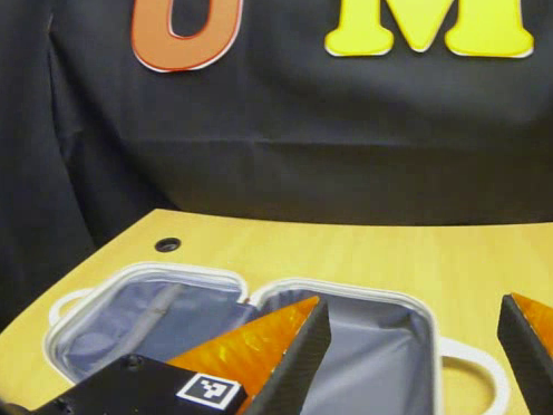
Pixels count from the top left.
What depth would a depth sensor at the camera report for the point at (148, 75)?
26.3 inches
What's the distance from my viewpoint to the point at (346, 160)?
23.6 inches
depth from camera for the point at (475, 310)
15.4 inches
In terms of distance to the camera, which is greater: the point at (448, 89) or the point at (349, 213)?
the point at (349, 213)
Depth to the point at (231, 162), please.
26.9 inches
